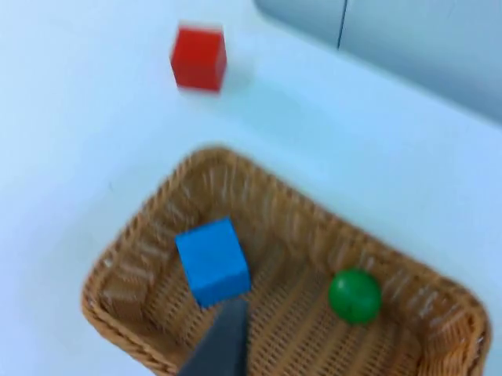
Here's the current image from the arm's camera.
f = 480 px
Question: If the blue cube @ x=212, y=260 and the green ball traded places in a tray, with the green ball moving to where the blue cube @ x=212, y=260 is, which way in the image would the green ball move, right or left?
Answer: Left.

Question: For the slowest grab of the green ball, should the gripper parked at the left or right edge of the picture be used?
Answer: Left.

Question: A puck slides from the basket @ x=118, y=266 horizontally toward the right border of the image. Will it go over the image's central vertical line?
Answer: Yes.

